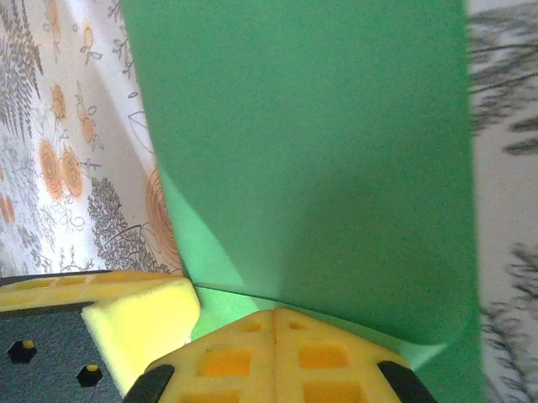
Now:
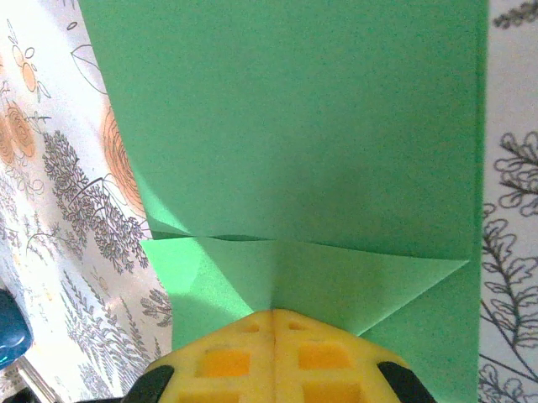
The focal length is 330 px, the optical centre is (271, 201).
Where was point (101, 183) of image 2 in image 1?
[139, 229]
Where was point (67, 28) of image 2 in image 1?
[128, 96]
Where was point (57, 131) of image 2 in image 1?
[105, 178]
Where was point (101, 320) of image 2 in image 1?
hidden
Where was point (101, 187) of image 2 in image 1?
[138, 233]
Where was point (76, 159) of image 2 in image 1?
[119, 205]
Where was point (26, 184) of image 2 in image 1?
[68, 219]
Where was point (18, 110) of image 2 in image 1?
[72, 155]
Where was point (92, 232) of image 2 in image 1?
hidden
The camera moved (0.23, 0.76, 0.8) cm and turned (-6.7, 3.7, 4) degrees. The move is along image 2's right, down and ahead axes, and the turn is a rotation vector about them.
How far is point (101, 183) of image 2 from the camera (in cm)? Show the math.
Same point in image 1: (139, 229)
Lens distortion: small
Corrected for the turn = (139, 229) rotated by (6.7, -3.7, -4) degrees = (115, 201)
Disparity in y = 201 − 183 = 18 px
Pixels from centre = 201 − 201 = 0 px
Depth = (focal length × move down − pixels from centre × move ahead) / disparity = (330 × 0.76 − 0 × 0.8) / 18 = (250.8 − 0) / 18 = 250.8 / 18 = 13.9 cm
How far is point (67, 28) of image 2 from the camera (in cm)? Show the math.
Same point in image 1: (128, 96)
Lens distortion: small
Corrected for the turn = (128, 96) rotated by (6.7, -3.7, -4) degrees = (86, 59)
Disparity in y = 59 − 28 = 31 px
Pixels from centre = 59 − 201 = -142 px
Depth = (focal length × move down − pixels from centre × move ahead) / disparity = (330 × 0.76 − (-142) × 0.8) / 31 = (250.8 − (-113.6)) / 31 = 364.4 / 31 = 11.8 cm
